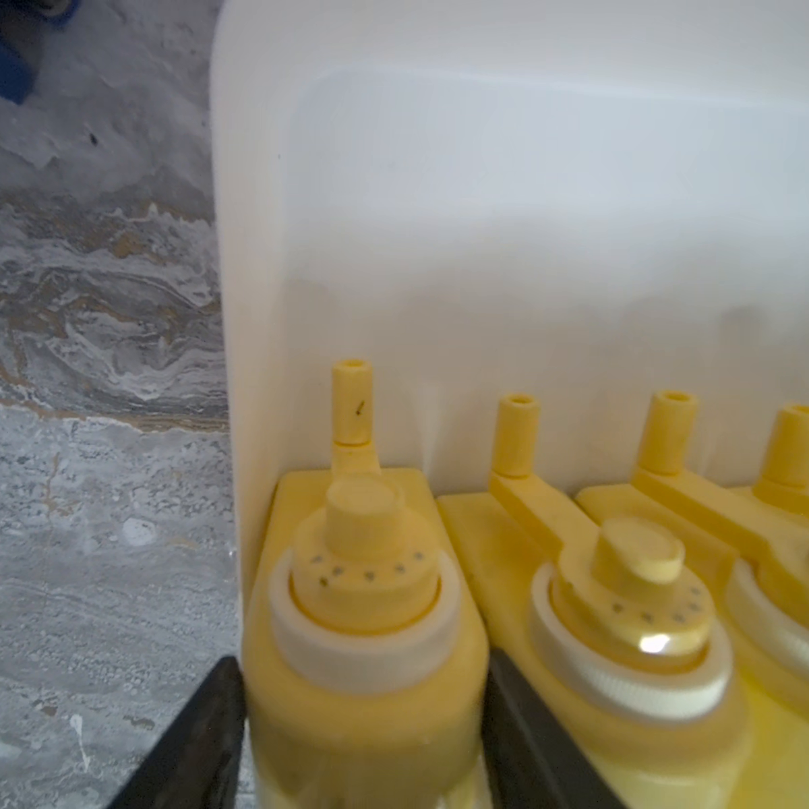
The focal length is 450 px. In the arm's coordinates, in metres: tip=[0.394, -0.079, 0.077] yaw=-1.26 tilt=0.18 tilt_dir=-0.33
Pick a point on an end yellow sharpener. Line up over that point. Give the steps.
End yellow sharpener: at (368, 615)
Where the gripper would land: (343, 515)
Gap right in the picture ~ -0.001 m
Gap up in the picture ~ 0.029 m (measured parallel to the ground, though from here the point appears below the landing spot)
Picture right, in the arm's axes = (cos(yaw), sin(yaw)) = (cos(-1.26), sin(-1.26)) = (0.306, -0.952)
Picture up, in the arm's axes = (-sin(yaw), cos(yaw)) = (0.952, 0.306)
Move = gap right * picture right + gap up * picture up = -0.001 * (0.306, -0.952) + 0.029 * (0.952, 0.306) = (0.027, 0.010) m
Target = tip + move = (0.394, -0.079) + (0.027, 0.010) = (0.421, -0.069) m
Distance to move = sqrt(0.027**2 + 0.010**2) = 0.029 m
Lined up to begin with (within 0.02 m)? 0.029 >= 0.02, so no
